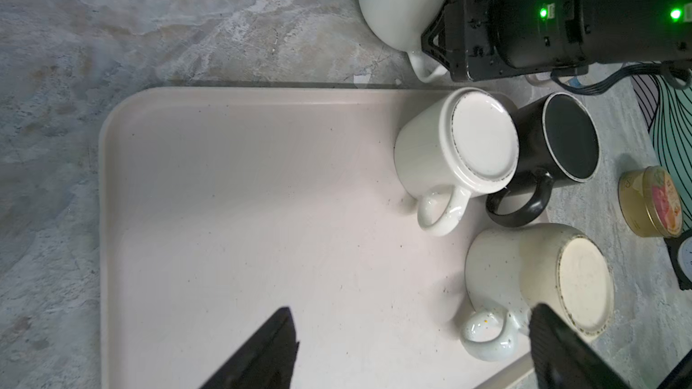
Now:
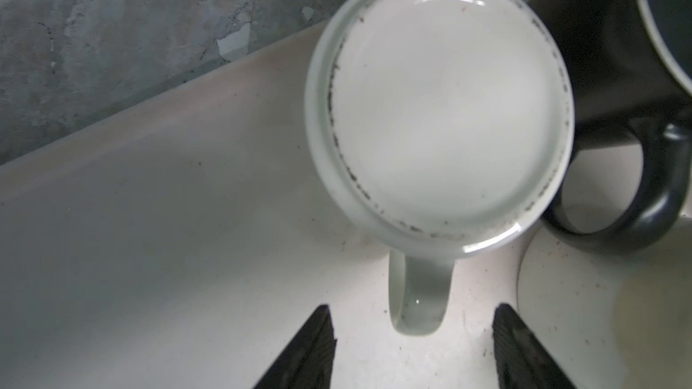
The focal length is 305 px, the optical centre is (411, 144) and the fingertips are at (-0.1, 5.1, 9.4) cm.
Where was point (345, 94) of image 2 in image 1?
[457, 117]
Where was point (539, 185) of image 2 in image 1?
[506, 173]
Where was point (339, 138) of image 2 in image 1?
[453, 129]
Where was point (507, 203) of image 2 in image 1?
[495, 175]
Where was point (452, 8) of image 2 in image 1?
[490, 106]
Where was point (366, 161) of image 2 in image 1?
[460, 140]
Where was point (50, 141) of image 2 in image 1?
[261, 86]
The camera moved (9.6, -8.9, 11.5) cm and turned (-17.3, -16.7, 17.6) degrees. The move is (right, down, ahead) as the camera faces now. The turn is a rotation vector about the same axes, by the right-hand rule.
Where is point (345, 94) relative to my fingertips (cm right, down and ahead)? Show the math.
In image 1: (457, 117)
Lens distortion: small
With the camera's turn undone = (457, 117) rotated by (17.3, 16.7, -17.6) degrees = (534, -19)
Disparity in x = 534 − 345 = 189 px
Pixels from centre = 534 − 411 = 123 px
Depth = (focal length × move right − pixels from centre × move ahead) ÷ disparity = (305 × 9.6 − 123 × 11.5) ÷ 189 = (2928 − 1414.5) ÷ 189 = 1513.5 ÷ 189 = 8.0 cm
Right of the camera = (x − centre x) × depth ÷ focal length = (345 − 411) × 8.0 ÷ 305 = -1.7 cm
Down from the camera = (y − centre y) × depth ÷ focal length = (94 − 144) × 8.0 ÷ 305 = -1.3 cm
Offset = (right, down, depth) − fingertips = (-1.7, -1.3, 8.0) − (-0.1, 5.1, 9.4) = (-1.6, -6.4, -1.4) cm
If I closed now, would that point be between the fingertips? no
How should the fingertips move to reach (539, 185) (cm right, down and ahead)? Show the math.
In image 1: (506, 173)
Lens distortion: small
With the camera's turn undone = (506, 173) rotated by (17.3, 16.7, -17.6) degrees = (611, 26)
Disparity in y = 26 − 185 = -159 px
Pixels from centre = 26 − 144 = -118 px
Depth = (focal length × move down − pixels from centre × move ahead) ÷ disparity = (305 × (-8.9) − (-118) × 11.5) ÷ (-159) = (-2714.5 − (-1357)) ÷ (-159) = -1357.5 ÷ (-159) = 8.5 cm
Right of the camera = (x − centre x) × depth ÷ focal length = (539 − 411) × 8.5 ÷ 305 = 3.6 cm
Down from the camera = (y − centre y) × depth ÷ focal length = (185 − 144) × 8.5 ÷ 305 = 1.1 cm
Offset = (right, down, depth) − fingertips = (3.6, 1.1, 8.5) − (-0.1, 5.1, 9.4) = (3.7, -4.0, -0.9) cm
If I closed now, would that point be between the fingertips? no
